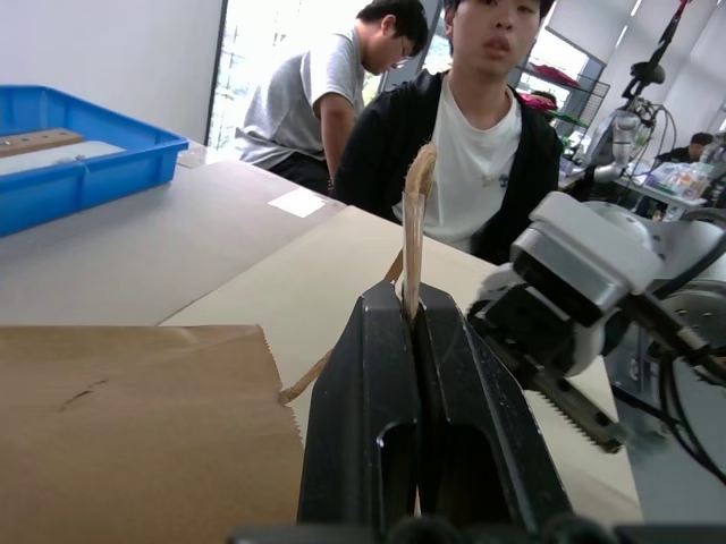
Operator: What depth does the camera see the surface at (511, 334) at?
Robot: about 20.8 cm
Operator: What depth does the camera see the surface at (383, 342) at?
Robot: about 6.9 cm
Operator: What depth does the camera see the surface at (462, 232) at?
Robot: about 100.6 cm
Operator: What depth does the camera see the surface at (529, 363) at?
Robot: about 20.8 cm
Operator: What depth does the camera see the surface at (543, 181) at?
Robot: about 96.8 cm
